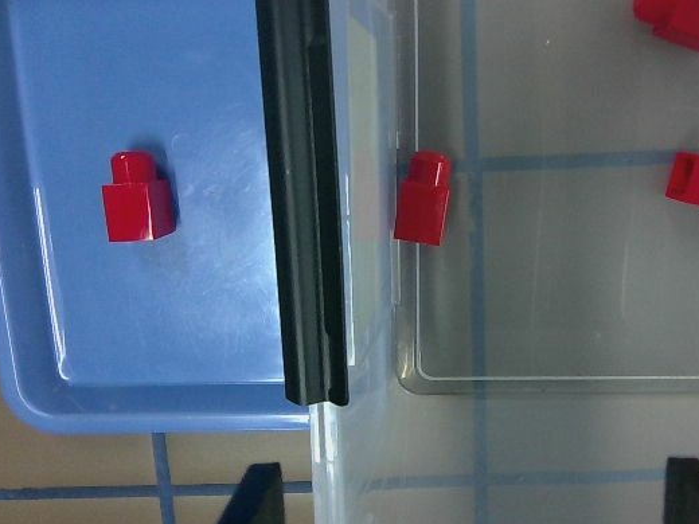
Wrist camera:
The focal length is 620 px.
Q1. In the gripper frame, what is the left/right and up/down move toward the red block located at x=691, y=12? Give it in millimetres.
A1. 145 millimetres to the right, 173 millimetres up

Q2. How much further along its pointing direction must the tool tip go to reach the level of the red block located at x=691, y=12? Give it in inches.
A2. 9.0 inches

